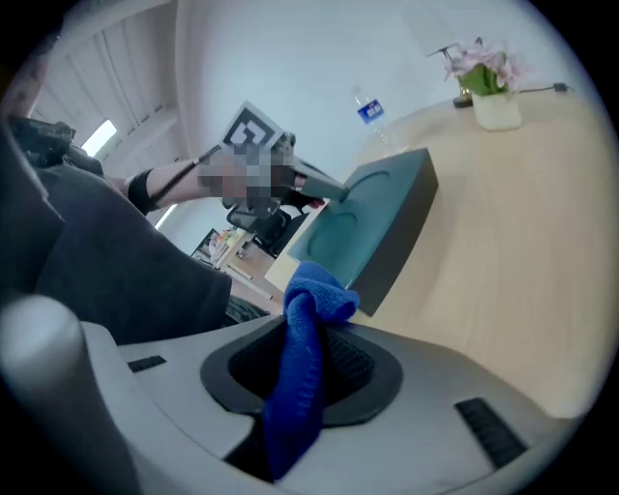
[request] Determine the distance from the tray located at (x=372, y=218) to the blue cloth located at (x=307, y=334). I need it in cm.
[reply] Roughly 13.2 cm.
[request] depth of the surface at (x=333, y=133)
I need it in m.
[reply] Somewhere near 0.889 m.
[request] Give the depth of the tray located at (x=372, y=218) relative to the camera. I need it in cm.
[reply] Somewhere near 15.2 cm.
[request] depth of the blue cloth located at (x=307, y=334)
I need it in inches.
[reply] Around 3.3 in.
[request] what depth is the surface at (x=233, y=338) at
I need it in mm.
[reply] That's 61 mm.
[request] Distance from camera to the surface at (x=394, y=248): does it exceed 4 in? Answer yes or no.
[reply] Yes
